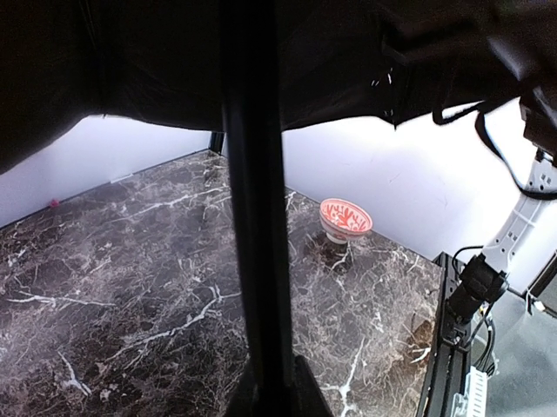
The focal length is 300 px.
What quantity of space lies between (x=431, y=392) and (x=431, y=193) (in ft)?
1.514

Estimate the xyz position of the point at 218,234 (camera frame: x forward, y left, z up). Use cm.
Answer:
(54.3, 9.6, -4.5)

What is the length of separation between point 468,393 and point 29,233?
2.543ft

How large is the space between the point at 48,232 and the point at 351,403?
54.2 centimetres

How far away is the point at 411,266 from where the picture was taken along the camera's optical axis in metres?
0.595

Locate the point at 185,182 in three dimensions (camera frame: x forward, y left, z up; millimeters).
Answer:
(665, 196, 62)

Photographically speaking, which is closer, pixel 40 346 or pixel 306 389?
pixel 306 389

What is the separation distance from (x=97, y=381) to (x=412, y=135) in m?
0.739

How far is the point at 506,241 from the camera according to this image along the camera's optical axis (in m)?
0.361

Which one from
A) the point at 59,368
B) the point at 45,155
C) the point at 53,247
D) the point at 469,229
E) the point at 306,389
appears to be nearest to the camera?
the point at 306,389

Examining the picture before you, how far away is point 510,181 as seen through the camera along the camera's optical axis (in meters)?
0.528

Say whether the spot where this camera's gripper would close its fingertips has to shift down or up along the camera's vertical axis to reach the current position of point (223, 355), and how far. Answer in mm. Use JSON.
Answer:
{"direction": "down", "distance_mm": 129}

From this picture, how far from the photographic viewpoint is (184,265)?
0.456 metres

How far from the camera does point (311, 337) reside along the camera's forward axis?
396 millimetres

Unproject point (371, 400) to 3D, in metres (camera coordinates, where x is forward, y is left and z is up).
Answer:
(0.319, -0.130, -0.249)

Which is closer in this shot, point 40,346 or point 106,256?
point 40,346

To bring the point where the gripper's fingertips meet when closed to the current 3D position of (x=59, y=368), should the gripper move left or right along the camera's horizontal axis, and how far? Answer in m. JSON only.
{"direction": "left", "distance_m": 0.251}

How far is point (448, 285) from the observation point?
21.51 inches

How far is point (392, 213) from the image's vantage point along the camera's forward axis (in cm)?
71.7

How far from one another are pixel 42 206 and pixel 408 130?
2.672ft

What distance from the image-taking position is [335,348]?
38.5 cm

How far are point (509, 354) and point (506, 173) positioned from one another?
1.288 feet

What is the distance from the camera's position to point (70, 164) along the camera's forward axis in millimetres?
507

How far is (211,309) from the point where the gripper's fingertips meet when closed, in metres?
0.330

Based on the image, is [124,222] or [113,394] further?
[124,222]

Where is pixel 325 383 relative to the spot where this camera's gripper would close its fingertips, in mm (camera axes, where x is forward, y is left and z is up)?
(242, -66, -169)

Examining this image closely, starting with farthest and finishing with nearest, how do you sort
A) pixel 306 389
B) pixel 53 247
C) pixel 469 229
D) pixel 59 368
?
1. pixel 469 229
2. pixel 53 247
3. pixel 59 368
4. pixel 306 389
